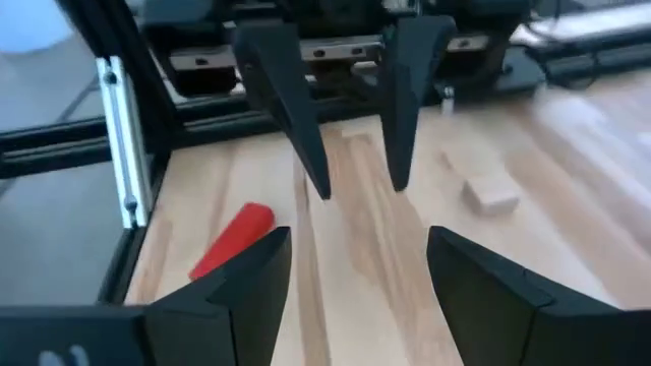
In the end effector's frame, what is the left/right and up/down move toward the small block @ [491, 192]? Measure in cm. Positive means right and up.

(11.5, -4.0)

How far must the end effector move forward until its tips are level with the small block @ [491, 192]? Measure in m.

0.142

